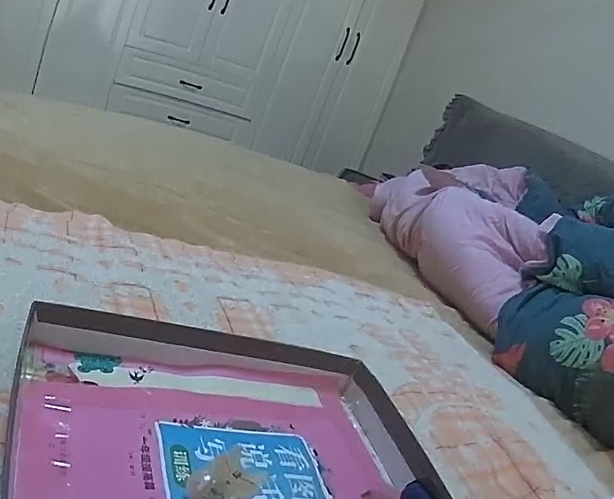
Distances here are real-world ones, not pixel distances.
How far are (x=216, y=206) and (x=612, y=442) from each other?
32.44 inches

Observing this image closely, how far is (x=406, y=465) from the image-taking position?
1.252 ft

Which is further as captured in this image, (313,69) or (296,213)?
(313,69)

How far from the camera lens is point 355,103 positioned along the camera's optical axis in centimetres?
303.1

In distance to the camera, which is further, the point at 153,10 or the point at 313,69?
the point at 313,69

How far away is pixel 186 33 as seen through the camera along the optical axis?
2.469 meters

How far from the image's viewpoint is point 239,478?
0.274 metres

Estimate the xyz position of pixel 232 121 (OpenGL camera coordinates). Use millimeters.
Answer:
(-391, 729, -2774)

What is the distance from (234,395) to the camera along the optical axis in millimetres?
396

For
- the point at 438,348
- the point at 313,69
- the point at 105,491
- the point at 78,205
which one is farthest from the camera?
the point at 313,69

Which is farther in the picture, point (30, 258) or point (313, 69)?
point (313, 69)

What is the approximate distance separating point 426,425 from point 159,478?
307mm

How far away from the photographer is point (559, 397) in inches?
29.51

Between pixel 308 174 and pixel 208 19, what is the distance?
1.258 m

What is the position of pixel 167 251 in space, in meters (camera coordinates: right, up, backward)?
(-0.168, -0.001, -0.597)

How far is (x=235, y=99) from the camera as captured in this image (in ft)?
8.955

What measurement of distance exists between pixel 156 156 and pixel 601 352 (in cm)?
100.5

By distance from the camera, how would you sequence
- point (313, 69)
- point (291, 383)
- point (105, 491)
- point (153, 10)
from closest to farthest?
1. point (105, 491)
2. point (291, 383)
3. point (153, 10)
4. point (313, 69)

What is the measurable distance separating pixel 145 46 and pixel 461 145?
1.617 meters

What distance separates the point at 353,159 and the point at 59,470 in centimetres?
306.2

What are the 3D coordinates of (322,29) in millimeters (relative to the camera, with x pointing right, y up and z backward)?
(147, 1282, -2759)

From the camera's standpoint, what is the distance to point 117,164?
3.077ft

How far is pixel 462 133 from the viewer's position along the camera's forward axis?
222.7cm
